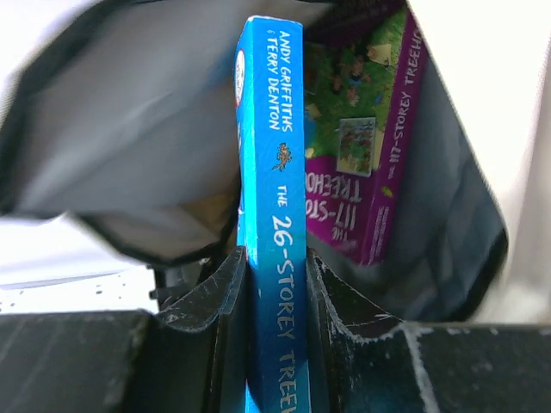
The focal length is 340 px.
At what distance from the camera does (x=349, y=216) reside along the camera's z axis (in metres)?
0.247

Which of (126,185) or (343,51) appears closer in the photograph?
(126,185)

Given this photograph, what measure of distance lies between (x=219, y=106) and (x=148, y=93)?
38mm

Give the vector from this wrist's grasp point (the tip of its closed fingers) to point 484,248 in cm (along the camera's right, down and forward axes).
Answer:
(9.6, -0.1, 0.7)

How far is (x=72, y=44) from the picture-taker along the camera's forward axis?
0.447 feet

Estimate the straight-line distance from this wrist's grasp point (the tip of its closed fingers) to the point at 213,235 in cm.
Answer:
14.9

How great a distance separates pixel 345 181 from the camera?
24.8cm

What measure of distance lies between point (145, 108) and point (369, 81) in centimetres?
13.9

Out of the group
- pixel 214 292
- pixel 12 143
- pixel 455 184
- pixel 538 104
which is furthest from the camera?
pixel 455 184

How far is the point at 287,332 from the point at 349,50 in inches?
7.84

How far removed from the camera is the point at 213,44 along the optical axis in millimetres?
159

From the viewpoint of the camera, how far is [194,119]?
0.186m

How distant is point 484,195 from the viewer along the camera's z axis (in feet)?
0.507

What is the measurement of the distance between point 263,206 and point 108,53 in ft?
0.323

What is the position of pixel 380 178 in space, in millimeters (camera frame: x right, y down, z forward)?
(64, -22, 221)

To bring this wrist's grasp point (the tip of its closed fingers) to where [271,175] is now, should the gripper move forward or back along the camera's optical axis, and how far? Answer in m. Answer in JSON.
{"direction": "back", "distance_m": 0.028}

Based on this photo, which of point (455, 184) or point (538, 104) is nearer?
point (538, 104)

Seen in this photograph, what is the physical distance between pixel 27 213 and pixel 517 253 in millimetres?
247

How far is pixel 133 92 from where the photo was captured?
0.160 metres

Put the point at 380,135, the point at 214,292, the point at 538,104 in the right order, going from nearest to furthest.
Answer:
the point at 214,292
the point at 538,104
the point at 380,135

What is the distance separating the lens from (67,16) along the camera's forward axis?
0.133m

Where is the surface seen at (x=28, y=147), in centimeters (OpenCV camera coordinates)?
(-11.9, -3.0, 15.6)

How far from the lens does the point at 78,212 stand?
0.668 feet

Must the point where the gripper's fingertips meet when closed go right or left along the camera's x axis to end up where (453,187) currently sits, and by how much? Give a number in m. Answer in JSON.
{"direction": "right", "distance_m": 0.095}

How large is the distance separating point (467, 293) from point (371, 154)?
0.332 feet

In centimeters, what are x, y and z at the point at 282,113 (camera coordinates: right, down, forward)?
(0.0, -3.4, 11.6)

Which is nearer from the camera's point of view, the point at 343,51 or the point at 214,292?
the point at 214,292
